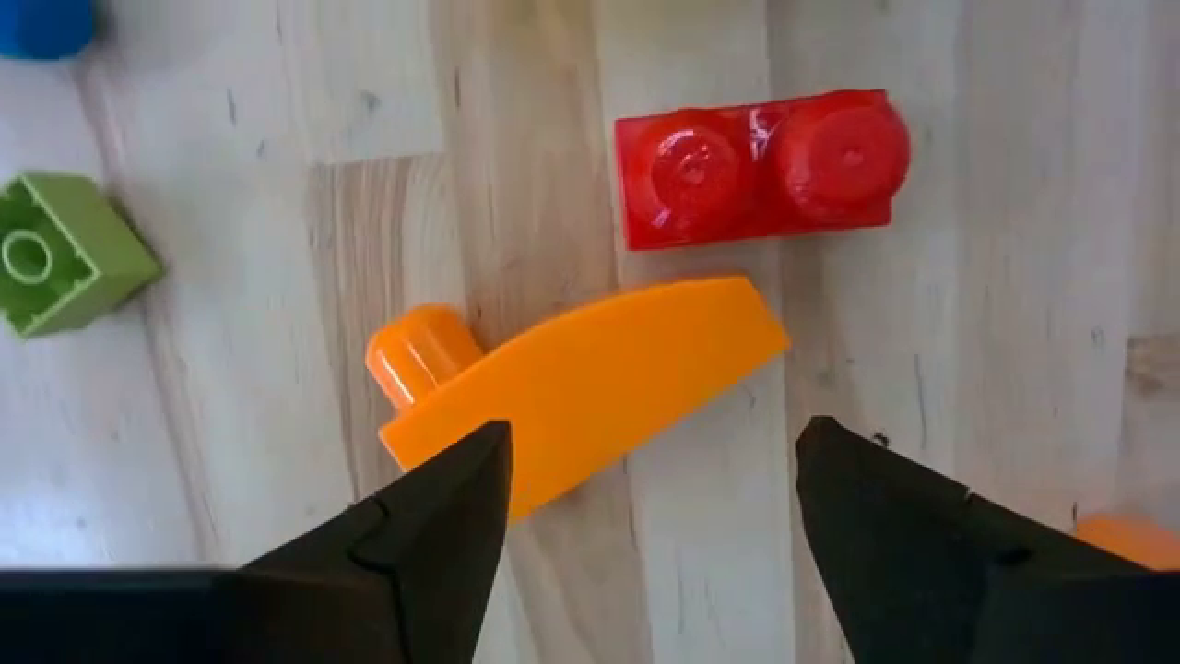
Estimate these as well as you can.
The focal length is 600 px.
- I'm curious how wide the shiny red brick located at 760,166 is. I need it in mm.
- 28 mm
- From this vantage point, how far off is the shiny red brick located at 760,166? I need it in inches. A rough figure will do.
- About 5 in.
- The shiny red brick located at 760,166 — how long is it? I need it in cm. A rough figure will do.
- Maybe 6 cm.
